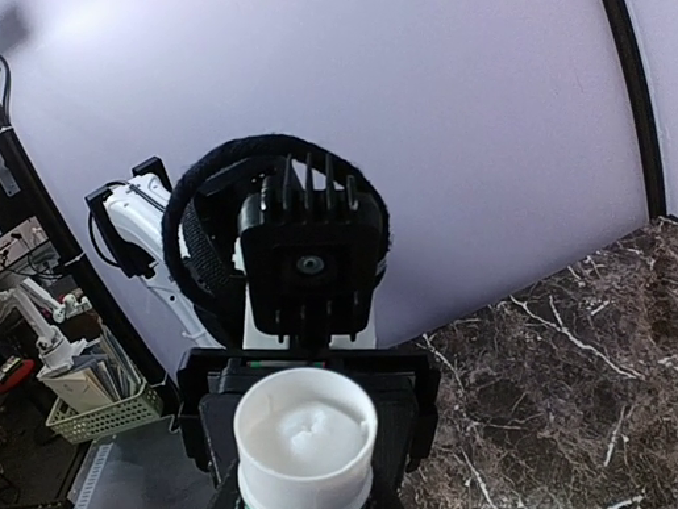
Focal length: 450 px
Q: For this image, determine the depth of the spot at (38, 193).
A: 24.3 inches.
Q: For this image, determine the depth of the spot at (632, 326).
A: 21.1 inches.
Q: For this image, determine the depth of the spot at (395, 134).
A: 25.8 inches.
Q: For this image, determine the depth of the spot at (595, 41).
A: 24.6 inches.
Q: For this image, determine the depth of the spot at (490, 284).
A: 30.2 inches.
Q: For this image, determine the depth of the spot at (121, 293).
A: 28.4 inches.
